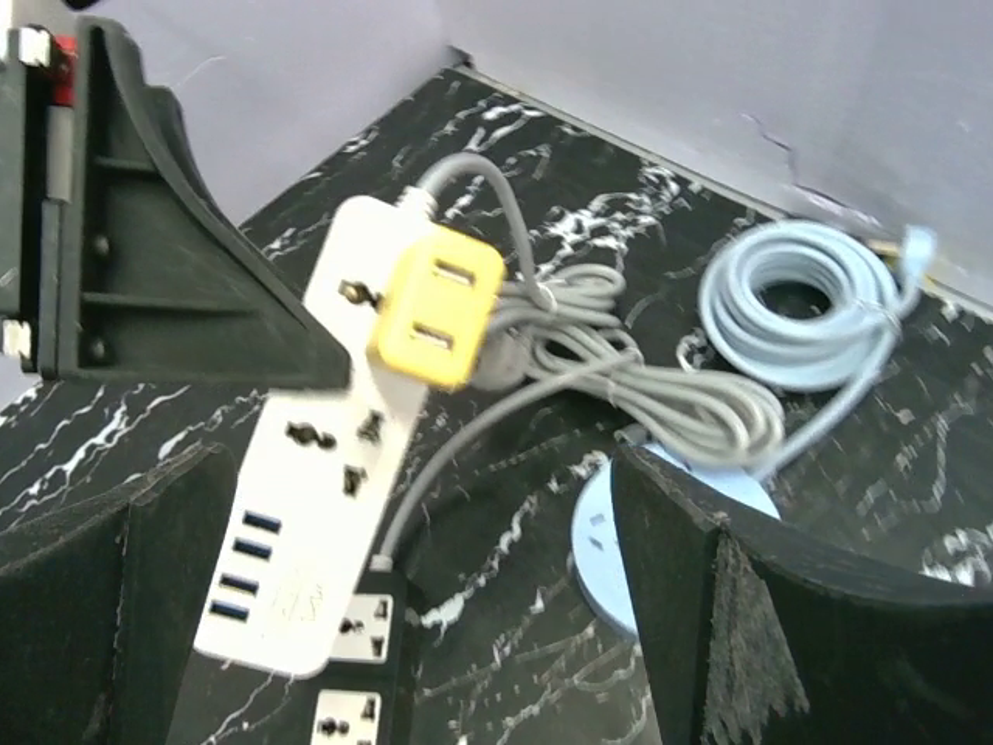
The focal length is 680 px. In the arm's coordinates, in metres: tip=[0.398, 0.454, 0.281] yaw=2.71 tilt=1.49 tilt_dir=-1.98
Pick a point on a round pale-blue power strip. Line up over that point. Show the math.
Round pale-blue power strip: pixel (601, 573)
Spot straight below the gripper: (545, 686)
Gap right in the picture ≈ 0.036 m
Gap up in the picture ≈ 0.048 m
Picture right, in the arm's axes = (cos(yaw), sin(yaw)) = (cos(2.71), sin(2.71)) = (-0.908, 0.418)
Picture up, in the arm's axes = (-sin(yaw), cos(yaw)) = (-0.418, -0.908)
Move = gap right × picture right + gap up × picture up = 0.036 × (-0.908, 0.418) + 0.048 × (-0.418, -0.908) = (-0.053, -0.029) m
Target = tip + move = (0.398, 0.454) + (-0.053, -0.029) = (0.345, 0.425) m
Distance to move = √((-0.053)² + (-0.029)²) = 0.060 m
Already lined up (within 0.02 m)? 0.060 ≥ 0.02, so no
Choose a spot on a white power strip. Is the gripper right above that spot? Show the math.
White power strip: pixel (323, 461)
Spot straight below the gripper: (545, 686)
Gap right in the picture ≈ -0.049 m
Gap up in the picture ≈ 0.035 m
Picture right, in the arm's axes = (cos(yaw), sin(yaw)) = (cos(2.71), sin(2.71)) = (-0.908, 0.418)
Picture up, in the arm's axes = (-sin(yaw), cos(yaw)) = (-0.418, -0.908)
Move = gap right × picture right + gap up × picture up = -0.049 × (-0.908, 0.418) + 0.035 × (-0.418, -0.908) = (0.030, -0.052) m
Target = tip + move = (0.398, 0.454) + (0.030, -0.052) = (0.428, 0.402) m
Distance to move = √(0.030² + (-0.052)²) = 0.060 m
Lined up (within 0.02 m)? 0.060 ≥ 0.02, so no
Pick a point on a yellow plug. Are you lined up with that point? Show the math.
Yellow plug: pixel (446, 280)
Spot straight below the gripper: (545, 686)
Gap right in the picture ≈ 0.005 m (measured in the arm's xy plane; from this camera angle, the point appears left of the landing spot)
Gap up in the picture ≈ 0.053 m
Picture right, in the arm's axes = (cos(yaw), sin(yaw)) = (cos(2.71), sin(2.71)) = (-0.908, 0.418)
Picture up, in the arm's axes = (-sin(yaw), cos(yaw)) = (-0.418, -0.908)
Move = gap right × picture right + gap up × picture up = 0.005 × (-0.908, 0.418) + 0.053 × (-0.418, -0.908) = (-0.027, -0.046) m
Target = tip + move = (0.398, 0.454) + (-0.027, -0.046) = (0.371, 0.408) m
Distance to move = √((-0.027)² + (-0.046)²) = 0.053 m
Lined up (within 0.02 m)? 0.053 ≥ 0.02, so no
